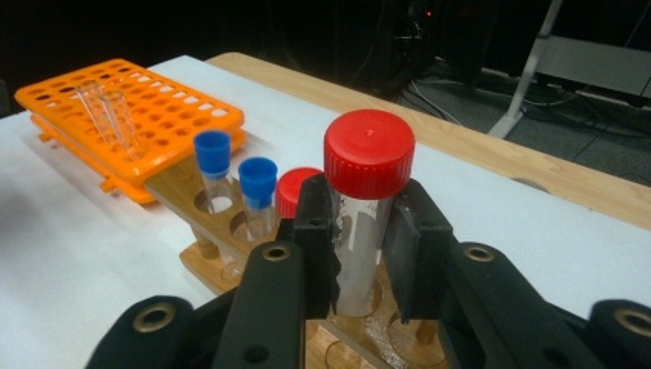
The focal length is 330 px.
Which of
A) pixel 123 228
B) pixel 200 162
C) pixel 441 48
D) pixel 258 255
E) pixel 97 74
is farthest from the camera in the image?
pixel 441 48

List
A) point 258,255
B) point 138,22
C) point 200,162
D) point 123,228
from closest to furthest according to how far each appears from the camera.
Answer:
point 258,255, point 200,162, point 123,228, point 138,22

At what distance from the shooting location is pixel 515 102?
147.5 centimetres

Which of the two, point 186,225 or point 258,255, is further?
point 186,225

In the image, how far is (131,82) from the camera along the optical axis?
0.380 m

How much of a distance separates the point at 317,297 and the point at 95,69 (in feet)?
1.522

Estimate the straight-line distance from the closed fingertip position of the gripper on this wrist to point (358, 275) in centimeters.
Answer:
2.6

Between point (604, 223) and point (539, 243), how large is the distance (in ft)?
0.217

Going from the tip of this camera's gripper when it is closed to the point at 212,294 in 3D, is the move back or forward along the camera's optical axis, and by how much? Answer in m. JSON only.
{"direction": "forward", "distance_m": 0.119}

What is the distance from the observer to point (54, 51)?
93.0 cm

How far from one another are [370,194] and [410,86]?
1.926m

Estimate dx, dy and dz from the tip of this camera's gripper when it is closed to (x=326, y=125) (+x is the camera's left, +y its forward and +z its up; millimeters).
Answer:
(7, 281, 76)

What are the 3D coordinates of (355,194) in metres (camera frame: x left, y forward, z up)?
(-0.007, 0.076, -0.002)

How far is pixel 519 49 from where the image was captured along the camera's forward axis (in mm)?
1815

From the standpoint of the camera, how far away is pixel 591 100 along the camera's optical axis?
1.689 m

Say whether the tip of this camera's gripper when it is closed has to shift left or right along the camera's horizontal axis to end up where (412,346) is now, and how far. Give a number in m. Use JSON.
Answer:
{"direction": "right", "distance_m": 0.023}

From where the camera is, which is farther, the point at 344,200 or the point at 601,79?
the point at 601,79

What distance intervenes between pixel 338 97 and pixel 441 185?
233 millimetres

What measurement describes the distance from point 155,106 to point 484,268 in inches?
13.79

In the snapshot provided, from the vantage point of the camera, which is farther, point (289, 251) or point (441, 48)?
point (441, 48)

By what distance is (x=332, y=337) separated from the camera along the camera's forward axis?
19.2 centimetres

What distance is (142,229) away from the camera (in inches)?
10.83

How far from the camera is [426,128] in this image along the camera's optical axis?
42.3cm

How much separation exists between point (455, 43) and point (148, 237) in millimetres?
1817

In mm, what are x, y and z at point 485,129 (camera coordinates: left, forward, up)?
(-739, 1527, 248)

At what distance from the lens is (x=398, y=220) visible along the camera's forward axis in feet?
0.275

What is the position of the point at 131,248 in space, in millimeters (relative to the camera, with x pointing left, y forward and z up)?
(152, 261, -51)
